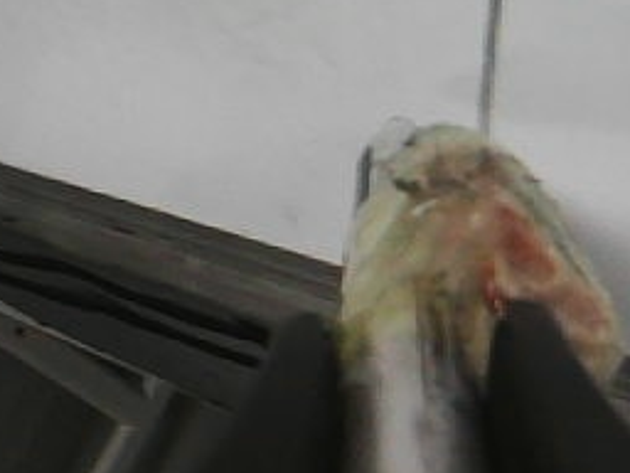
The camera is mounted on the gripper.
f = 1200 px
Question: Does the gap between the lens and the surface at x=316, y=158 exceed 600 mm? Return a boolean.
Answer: False

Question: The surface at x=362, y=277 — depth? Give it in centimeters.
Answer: 12.2 cm or so.

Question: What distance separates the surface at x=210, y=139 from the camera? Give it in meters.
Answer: The depth is 0.280 m.

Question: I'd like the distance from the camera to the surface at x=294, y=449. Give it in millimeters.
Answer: Approximately 90 mm.

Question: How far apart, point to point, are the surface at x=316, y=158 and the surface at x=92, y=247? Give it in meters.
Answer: 0.090 m or so.

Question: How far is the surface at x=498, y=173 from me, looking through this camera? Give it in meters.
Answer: About 0.136 m.

